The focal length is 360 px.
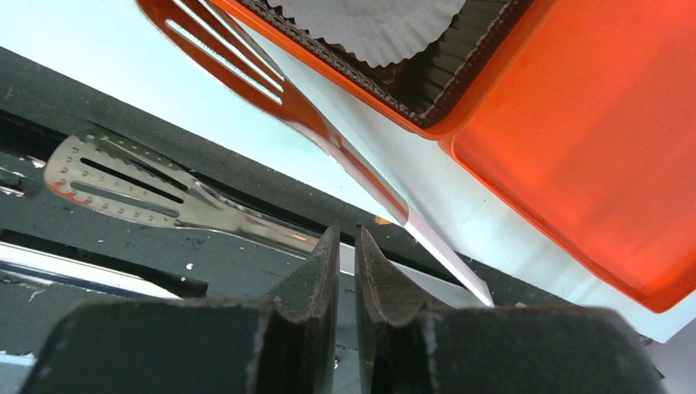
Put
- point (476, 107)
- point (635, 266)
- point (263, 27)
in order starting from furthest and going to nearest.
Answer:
point (635, 266) → point (476, 107) → point (263, 27)

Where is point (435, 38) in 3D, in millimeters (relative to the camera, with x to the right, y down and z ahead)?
(35, -66, 147)

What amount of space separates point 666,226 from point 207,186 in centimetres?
35.2

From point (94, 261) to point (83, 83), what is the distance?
91 mm

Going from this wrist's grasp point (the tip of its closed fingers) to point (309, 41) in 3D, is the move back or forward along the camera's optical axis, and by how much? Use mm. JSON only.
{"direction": "back", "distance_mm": 35}

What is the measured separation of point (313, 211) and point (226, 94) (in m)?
0.078

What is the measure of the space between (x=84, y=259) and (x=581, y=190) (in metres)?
0.304

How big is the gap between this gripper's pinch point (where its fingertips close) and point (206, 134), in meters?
0.082

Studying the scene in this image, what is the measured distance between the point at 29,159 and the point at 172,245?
0.070 m

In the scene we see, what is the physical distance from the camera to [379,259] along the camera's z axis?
0.108m

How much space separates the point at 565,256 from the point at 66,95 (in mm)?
328

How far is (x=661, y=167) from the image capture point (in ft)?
0.821

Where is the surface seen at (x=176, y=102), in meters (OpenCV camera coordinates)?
(-0.077, -0.042, 0.154)

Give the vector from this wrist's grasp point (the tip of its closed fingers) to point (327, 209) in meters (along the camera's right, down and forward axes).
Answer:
(-0.012, -0.010, 0.054)

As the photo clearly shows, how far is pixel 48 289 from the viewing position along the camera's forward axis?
178mm

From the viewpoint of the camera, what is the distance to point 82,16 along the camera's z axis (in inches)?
5.20

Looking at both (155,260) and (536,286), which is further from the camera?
(536,286)

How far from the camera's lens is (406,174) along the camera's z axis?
20.2 cm

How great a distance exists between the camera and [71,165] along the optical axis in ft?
0.504

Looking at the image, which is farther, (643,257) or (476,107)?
(643,257)

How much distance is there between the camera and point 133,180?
0.165m

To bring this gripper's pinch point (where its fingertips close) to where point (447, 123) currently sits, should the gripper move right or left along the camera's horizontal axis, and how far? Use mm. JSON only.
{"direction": "right", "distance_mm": 37}

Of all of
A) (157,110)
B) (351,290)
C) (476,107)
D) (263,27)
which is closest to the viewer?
(263,27)

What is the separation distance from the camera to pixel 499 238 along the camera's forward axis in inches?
9.72

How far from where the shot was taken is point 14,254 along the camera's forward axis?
0.167 metres

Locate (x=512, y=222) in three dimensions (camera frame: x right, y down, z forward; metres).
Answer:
(0.111, 0.017, 0.242)

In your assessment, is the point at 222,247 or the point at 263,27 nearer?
the point at 263,27
